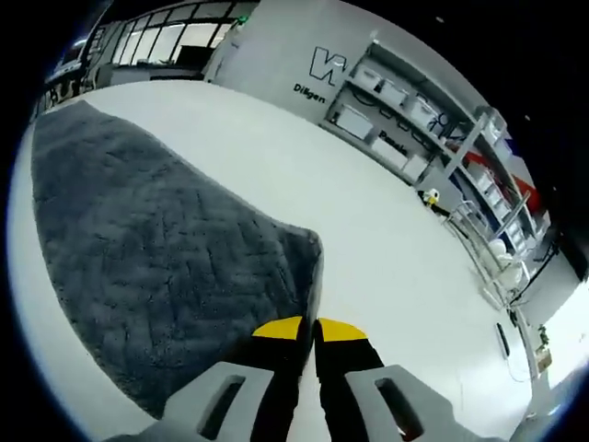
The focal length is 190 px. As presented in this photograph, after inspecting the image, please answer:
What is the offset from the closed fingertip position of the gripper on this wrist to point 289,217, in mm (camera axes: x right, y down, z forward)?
(-27, -68, 79)

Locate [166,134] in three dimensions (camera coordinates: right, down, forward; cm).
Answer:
(-20.9, -14.3, 21.3)

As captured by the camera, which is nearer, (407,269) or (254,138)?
(407,269)

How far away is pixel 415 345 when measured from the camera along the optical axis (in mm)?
149

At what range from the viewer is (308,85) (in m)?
2.02

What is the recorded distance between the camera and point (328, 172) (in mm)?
378

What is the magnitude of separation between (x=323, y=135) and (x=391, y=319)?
736 mm

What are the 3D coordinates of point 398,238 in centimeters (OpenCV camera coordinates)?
(16.2, 1.7, 31.0)

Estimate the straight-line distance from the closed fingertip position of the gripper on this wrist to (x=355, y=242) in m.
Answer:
0.12

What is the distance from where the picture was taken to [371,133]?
2230mm

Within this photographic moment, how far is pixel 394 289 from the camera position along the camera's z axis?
201 mm

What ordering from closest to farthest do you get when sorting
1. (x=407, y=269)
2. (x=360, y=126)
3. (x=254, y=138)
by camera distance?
(x=407, y=269) < (x=254, y=138) < (x=360, y=126)

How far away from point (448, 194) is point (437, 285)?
1.96 meters

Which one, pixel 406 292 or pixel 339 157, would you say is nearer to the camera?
pixel 406 292

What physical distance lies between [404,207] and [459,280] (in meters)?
0.26

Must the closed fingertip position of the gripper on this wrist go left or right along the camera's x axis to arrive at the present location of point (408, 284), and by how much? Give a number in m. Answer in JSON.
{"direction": "right", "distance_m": 0.124}

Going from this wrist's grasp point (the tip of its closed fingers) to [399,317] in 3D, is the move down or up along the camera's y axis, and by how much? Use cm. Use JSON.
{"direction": "down", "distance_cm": 3.6}

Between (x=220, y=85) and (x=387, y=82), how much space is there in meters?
2.20

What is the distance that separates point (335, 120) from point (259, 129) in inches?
74.06

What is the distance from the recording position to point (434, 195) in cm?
81.2

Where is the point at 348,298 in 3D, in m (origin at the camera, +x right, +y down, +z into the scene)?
(0.038, 0.061, 0.160)

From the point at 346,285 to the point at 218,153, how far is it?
0.767ft

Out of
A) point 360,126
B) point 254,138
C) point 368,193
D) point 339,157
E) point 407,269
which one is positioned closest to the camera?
point 407,269

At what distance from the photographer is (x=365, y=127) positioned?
190.4 cm

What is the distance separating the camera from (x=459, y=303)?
26.4cm

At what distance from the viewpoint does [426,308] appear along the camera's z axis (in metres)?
0.20

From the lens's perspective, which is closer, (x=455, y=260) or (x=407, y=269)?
(x=407, y=269)
